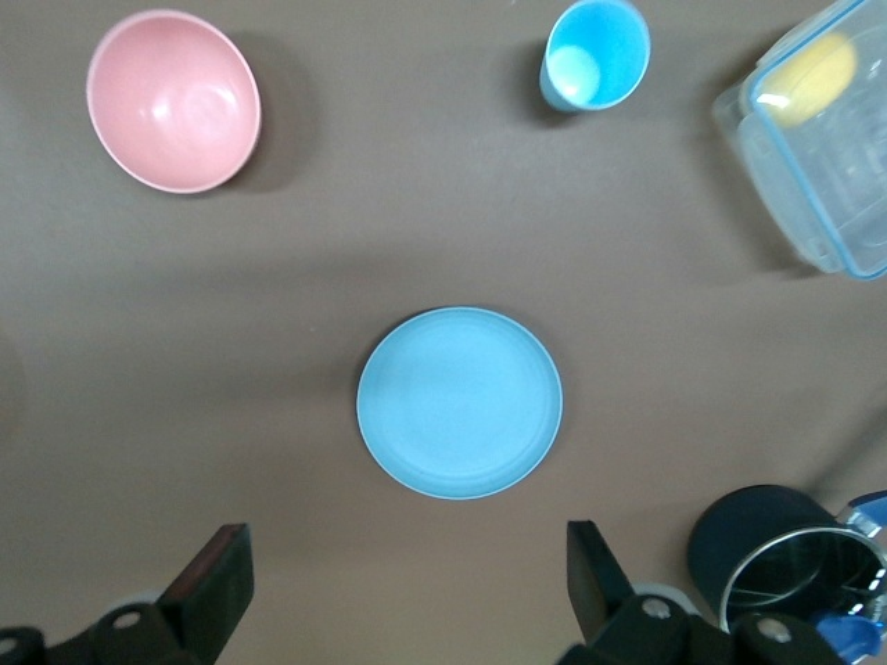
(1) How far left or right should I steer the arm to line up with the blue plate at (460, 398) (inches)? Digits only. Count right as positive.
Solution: 1.1
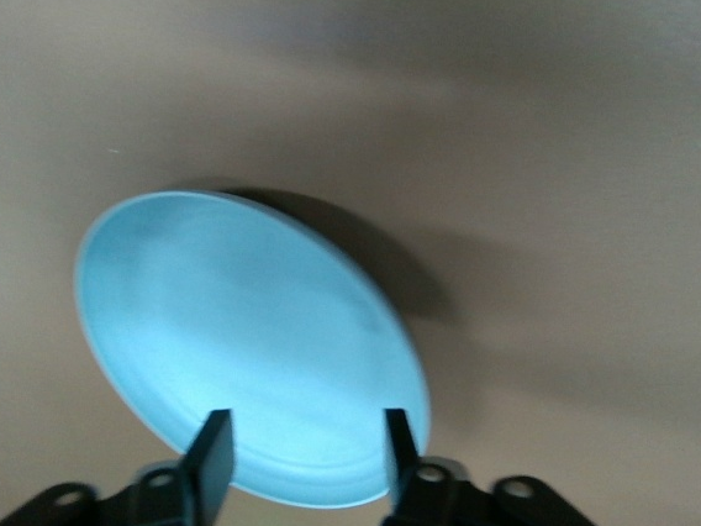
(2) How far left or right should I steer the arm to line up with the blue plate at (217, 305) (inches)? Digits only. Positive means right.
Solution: -2.2
